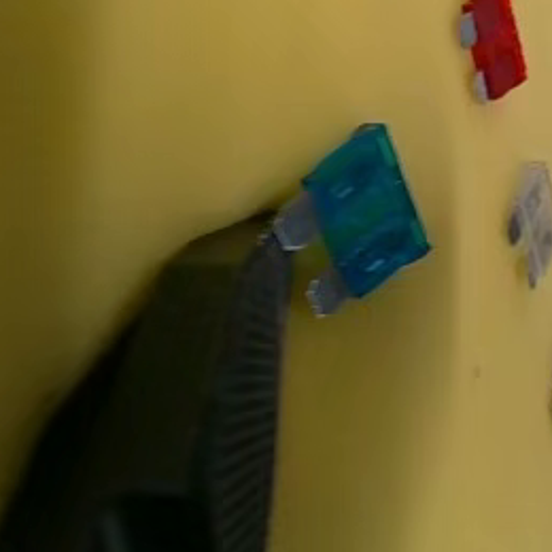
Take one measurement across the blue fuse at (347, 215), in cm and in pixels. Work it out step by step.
Actual size ~ 1.6 cm
Edge pixels: (321, 163), (381, 280)
Apparent size = sqrt((381 - 321)**2 + (280 - 163)**2) = 131 px
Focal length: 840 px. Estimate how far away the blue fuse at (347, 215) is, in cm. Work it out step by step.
Distance from the camera = focal length * actual size / apparent size = 840 * 1.6 / 131 = 10.3 cm
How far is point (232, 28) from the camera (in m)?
0.091
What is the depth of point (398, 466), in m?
0.108
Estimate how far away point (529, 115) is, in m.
0.172
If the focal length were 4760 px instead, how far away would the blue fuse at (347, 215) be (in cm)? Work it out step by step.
Distance from the camera = focal length * actual size / apparent size = 4760 * 1.6 / 131 = 58.1 cm
